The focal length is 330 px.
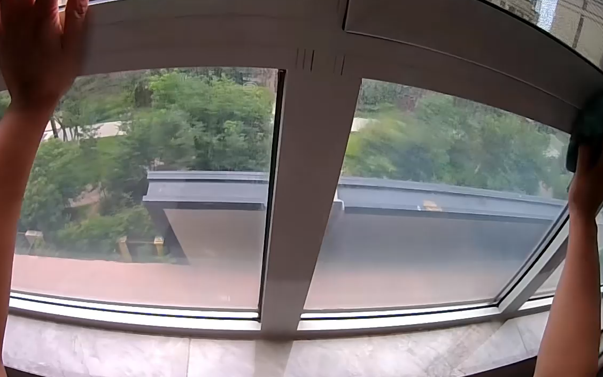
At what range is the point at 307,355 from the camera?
22.25 inches

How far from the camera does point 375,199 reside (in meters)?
0.724

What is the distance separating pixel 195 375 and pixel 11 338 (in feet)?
1.404

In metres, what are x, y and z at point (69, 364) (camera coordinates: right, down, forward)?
(-0.442, 0.327, 0.443)

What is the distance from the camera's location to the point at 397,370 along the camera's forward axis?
0.562 m

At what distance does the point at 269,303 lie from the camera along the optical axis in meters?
0.510

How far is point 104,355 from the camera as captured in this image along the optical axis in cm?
48.5

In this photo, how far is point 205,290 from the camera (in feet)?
1.947

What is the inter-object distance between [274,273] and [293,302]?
0.093 metres

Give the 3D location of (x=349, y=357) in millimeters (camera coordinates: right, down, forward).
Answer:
(99, 325, 576)

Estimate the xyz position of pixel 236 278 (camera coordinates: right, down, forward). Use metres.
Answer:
(-0.130, 0.178, 0.628)

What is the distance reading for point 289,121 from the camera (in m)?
0.316

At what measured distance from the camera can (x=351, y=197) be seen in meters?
0.708

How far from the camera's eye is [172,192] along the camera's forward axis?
26.40 inches
